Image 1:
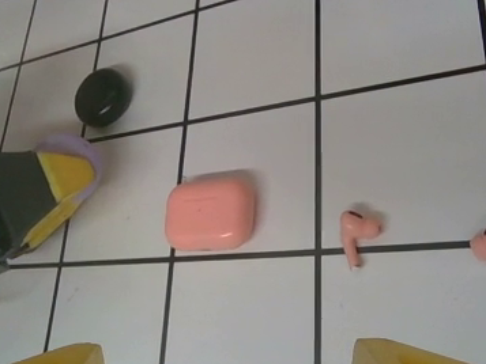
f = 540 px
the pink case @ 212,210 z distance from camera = 328 millimetres
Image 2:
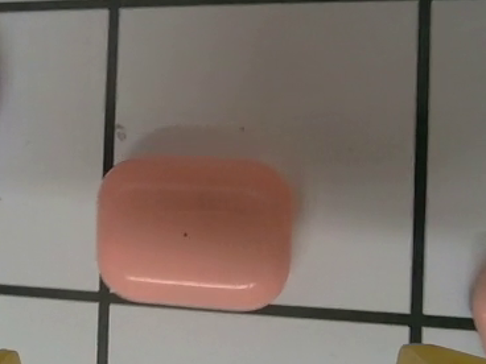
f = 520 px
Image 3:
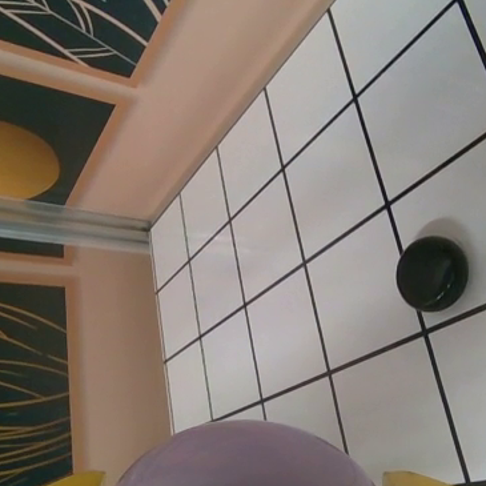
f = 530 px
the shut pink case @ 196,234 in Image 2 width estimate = 59 millimetres
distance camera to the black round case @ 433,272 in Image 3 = 330 millimetres
